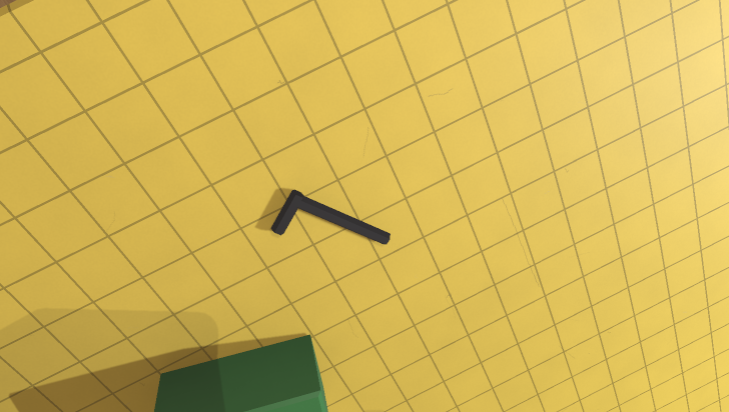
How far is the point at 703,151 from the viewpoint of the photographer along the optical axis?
0.235 m

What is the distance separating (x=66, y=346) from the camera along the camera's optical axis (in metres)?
0.211

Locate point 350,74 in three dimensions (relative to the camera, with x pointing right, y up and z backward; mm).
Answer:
(-5, 46, -187)

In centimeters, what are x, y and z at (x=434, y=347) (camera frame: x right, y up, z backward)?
(3.3, -6.7, -25.1)

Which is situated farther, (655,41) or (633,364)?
(633,364)

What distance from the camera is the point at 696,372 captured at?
303 millimetres

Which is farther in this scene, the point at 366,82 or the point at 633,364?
the point at 633,364

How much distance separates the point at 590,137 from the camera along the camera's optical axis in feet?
0.718

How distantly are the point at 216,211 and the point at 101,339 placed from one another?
0.071 m

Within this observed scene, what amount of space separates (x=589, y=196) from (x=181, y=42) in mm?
174

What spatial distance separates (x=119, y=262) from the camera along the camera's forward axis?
0.200m

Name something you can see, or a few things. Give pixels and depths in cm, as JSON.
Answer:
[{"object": "block", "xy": [243, 399], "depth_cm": 20.4}, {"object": "hex key", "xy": [325, 214], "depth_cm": 20.4}]

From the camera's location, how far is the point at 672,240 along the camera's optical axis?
0.254 m

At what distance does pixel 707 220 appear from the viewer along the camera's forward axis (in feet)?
0.831

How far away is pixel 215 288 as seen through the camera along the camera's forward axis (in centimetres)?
21.3

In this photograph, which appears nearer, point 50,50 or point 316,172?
point 50,50

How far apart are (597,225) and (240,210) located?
6.17 inches

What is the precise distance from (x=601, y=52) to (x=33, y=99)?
0.199 meters
